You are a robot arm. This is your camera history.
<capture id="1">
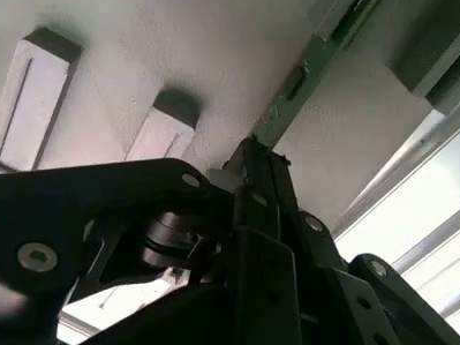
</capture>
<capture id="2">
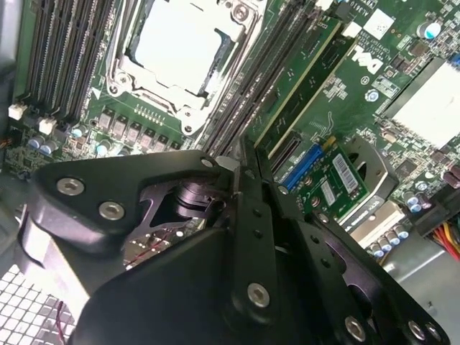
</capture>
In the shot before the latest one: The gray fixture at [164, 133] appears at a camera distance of 16.5 centimeters.
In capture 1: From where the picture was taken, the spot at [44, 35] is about 15.5 centimeters away.
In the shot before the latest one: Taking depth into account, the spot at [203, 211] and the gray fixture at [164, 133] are 5.8 centimeters apart.
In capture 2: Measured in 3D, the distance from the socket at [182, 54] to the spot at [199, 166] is 9.0 centimeters.
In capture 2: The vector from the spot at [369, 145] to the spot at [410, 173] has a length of 8.0 centimeters.
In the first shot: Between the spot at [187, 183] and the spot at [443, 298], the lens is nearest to the spot at [187, 183].
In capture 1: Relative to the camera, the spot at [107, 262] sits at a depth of 10.3 centimeters.
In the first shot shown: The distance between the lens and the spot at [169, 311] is 7.8 centimeters.
